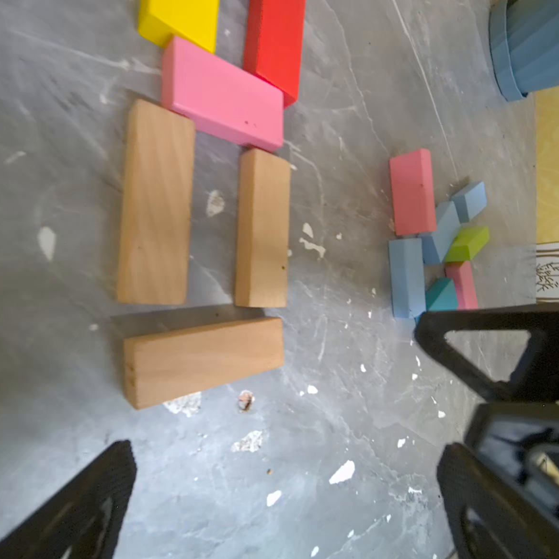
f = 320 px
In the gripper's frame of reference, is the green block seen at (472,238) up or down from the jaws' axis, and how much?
In the gripper's frame, the vertical correction needed to align with the green block seen at (472,238) is 21 mm down.

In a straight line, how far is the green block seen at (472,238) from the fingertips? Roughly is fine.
About 298 mm.

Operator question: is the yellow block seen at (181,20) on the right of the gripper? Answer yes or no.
No

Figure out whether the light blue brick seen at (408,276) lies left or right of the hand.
Looks like right.

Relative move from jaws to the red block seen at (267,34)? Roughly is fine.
You'd move 7 mm left, 118 mm up and 141 mm forward.

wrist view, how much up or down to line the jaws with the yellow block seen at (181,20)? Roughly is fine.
Around 118 mm up, I think.

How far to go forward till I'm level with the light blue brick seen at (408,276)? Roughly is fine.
Still 166 mm.

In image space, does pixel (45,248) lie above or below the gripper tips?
Pixel (45,248) appears above the gripper tips in the camera image.

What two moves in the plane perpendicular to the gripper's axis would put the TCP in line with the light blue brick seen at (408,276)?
To line the gripper up with the light blue brick seen at (408,276) in its own frame, it should move 101 mm right and 26 mm down.

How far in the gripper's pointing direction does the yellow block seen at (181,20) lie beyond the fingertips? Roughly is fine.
Roughly 105 mm ahead of the tips.

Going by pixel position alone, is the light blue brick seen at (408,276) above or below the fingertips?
The light blue brick seen at (408,276) appears above the fingertips in the image.

